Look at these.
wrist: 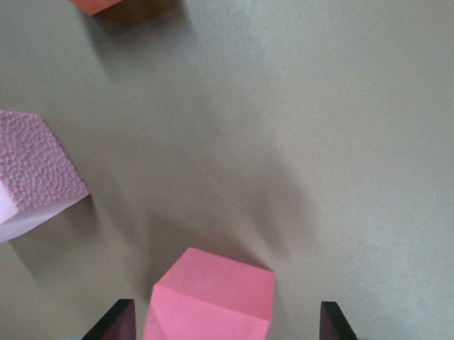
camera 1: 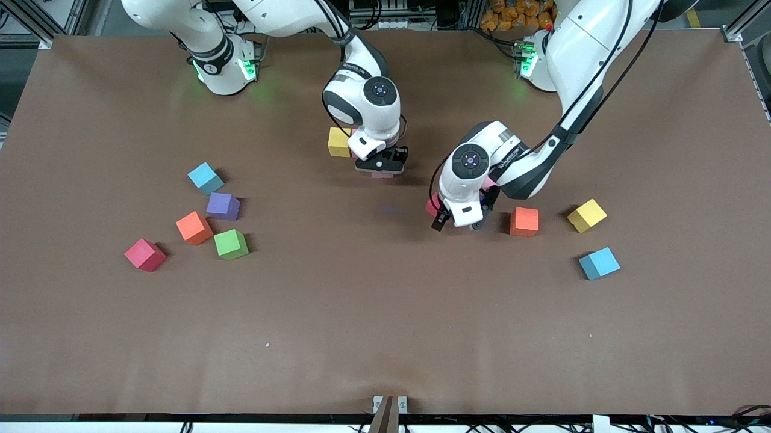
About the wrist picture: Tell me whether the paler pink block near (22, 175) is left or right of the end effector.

left

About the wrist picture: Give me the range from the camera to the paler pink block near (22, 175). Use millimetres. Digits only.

162

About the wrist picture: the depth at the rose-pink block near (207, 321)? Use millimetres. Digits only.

145

